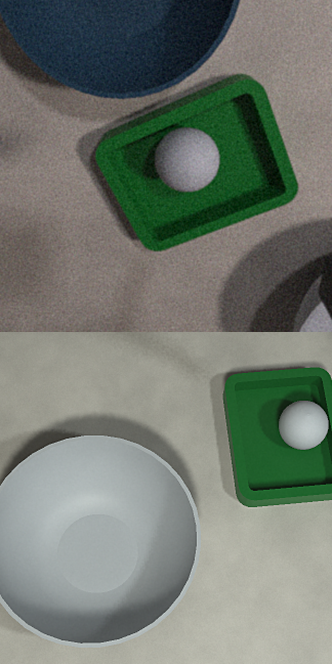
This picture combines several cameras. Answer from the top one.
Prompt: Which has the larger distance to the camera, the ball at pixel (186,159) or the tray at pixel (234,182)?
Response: the tray

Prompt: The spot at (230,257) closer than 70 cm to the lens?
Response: yes

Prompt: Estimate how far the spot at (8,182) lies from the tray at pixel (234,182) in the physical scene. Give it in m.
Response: roughly 0.159 m

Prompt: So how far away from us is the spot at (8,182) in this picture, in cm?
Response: roughly 26.9 cm

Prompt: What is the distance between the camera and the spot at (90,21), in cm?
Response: roughly 22.4 cm

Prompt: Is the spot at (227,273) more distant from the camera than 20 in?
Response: no

